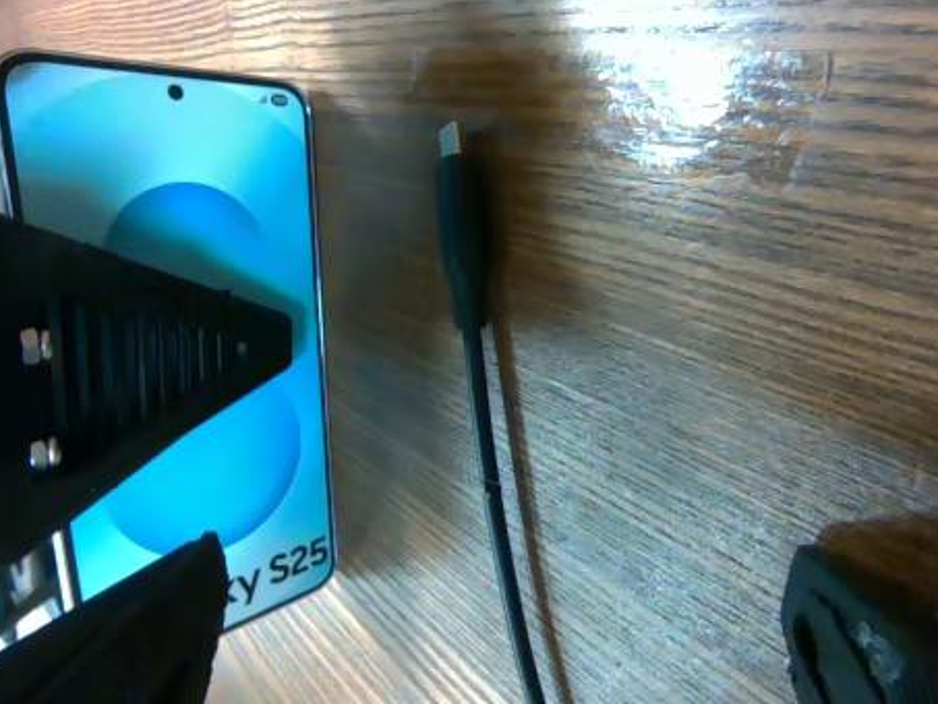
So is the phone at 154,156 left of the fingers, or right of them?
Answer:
left
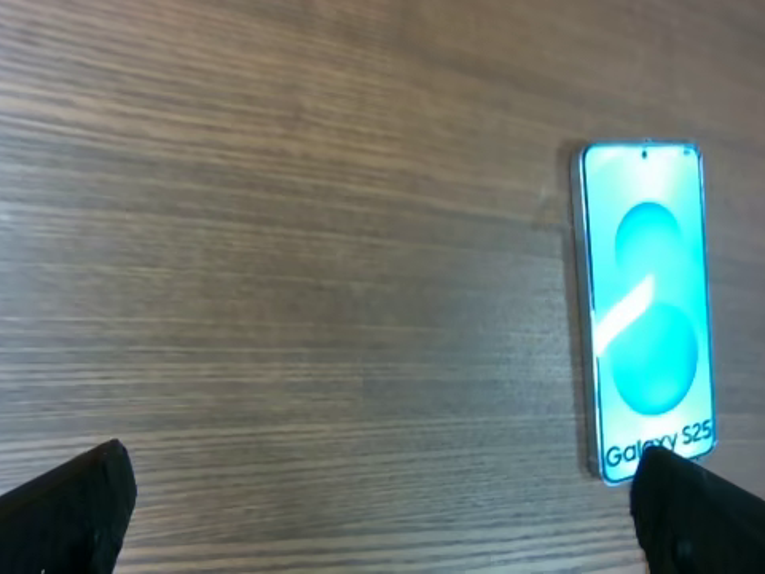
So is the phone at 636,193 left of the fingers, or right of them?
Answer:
right
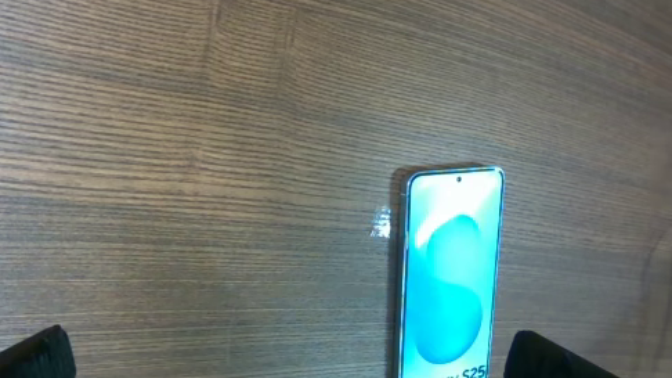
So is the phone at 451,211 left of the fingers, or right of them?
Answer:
right
